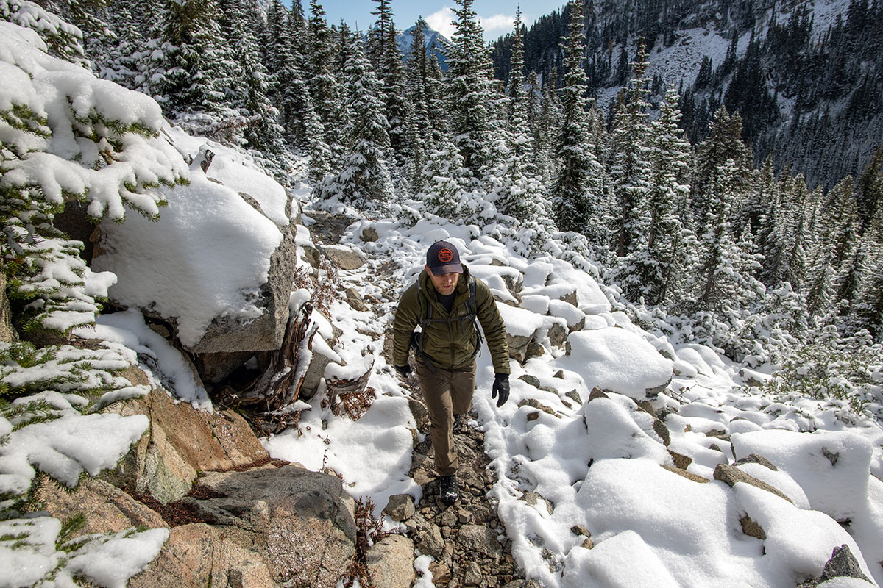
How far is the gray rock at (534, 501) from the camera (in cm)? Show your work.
Endpoints: (522, 494), (553, 509)
Actual size: about 40.4 cm
Apparent size = sqrt((553 - 522)^2 + (509 - 494)^2) = 34 px
Focal length: about 390 px
Distance from the camera = focal length * actual size / apparent size = 390 * 40.4 / 34 = 463.4 cm
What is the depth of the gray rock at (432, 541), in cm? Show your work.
Endpoints: (436, 524), (436, 558)
Actual size: about 35.5 cm
Apparent size = 558 - 524 = 34 px
Distance from the camera = focal length * actual size / apparent size = 390 * 35.5 / 34 = 407.2 cm
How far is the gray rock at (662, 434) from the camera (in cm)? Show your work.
Endpoints: (654, 419), (670, 442)
Actual size: about 39.2 cm
Apparent size = sqrt((670 - 654)^2 + (442 - 419)^2) = 28 px
Distance from the camera = focal length * actual size / apparent size = 390 * 39.2 / 28 = 546.0 cm
